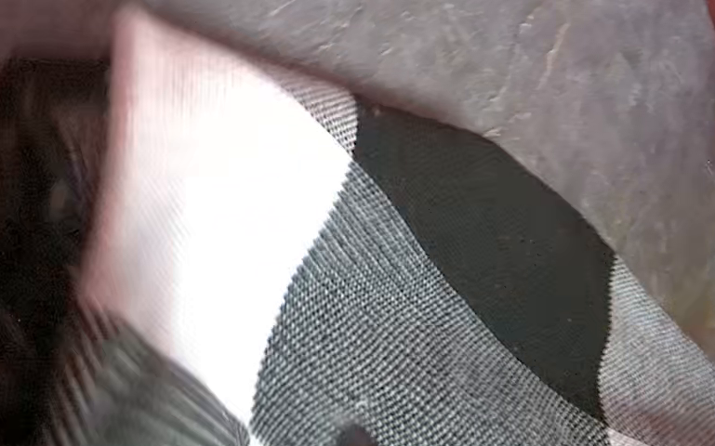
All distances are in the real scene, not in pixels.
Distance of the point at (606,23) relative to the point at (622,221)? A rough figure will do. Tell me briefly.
Looks like 0.10 metres.
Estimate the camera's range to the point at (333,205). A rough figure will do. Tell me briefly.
Somewhere near 0.19 metres.
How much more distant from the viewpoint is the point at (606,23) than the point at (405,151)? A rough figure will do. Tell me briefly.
By about 0.15 metres.
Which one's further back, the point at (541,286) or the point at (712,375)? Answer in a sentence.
The farther one is the point at (712,375).
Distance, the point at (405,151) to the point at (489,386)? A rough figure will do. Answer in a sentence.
It comes to 0.08 metres.
